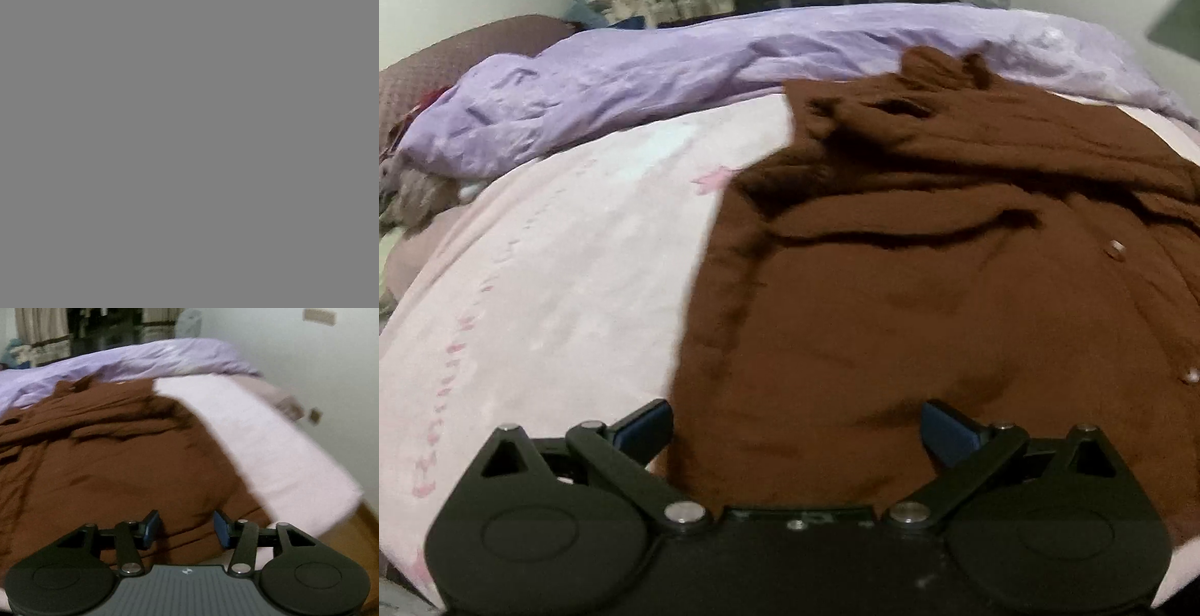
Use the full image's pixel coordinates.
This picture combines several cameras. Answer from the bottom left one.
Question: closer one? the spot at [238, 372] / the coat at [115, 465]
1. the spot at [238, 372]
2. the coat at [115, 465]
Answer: 2

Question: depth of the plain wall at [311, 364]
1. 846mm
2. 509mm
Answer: 1

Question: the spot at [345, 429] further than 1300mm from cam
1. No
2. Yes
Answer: 1

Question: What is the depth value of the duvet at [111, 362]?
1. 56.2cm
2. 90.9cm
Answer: 1

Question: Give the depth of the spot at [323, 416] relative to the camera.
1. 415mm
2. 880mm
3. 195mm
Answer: 2

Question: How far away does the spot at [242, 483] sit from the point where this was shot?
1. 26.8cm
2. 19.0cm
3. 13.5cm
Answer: 2

